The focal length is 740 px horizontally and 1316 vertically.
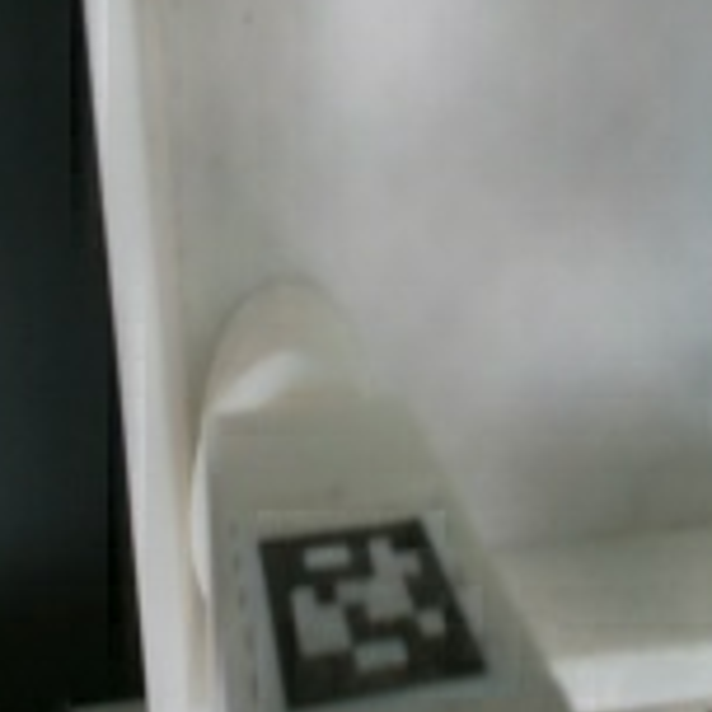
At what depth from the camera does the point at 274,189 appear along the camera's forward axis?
139mm

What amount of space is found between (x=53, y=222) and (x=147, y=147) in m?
0.030

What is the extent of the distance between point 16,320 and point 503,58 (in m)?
0.096

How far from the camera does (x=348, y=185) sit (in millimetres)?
140

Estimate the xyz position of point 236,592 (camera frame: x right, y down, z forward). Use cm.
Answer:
(-1.4, 1.5, 8.4)

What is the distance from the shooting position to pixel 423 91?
0.139m

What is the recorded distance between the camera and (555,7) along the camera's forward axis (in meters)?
0.139

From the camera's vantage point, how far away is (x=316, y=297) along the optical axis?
0.463ft

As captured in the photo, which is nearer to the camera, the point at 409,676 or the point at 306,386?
the point at 409,676

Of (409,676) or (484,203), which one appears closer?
(409,676)

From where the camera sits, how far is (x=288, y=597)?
0.083 metres

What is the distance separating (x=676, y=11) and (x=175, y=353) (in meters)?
0.100

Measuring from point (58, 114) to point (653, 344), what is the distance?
0.388ft

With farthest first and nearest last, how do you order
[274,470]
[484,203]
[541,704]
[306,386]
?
[484,203], [306,386], [274,470], [541,704]

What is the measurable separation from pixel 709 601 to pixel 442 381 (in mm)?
57

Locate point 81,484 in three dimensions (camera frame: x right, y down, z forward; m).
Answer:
(-0.055, 0.015, 0.148)

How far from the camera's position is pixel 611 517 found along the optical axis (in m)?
0.159

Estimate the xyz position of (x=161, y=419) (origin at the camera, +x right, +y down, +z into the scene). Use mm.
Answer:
(-33, 6, 124)

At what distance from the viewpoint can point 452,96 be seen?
0.458 ft

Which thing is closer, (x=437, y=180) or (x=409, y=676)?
(x=409, y=676)

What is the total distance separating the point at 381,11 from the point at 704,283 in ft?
0.238

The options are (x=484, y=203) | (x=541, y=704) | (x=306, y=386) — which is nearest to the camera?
(x=541, y=704)

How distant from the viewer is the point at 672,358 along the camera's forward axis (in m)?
0.153
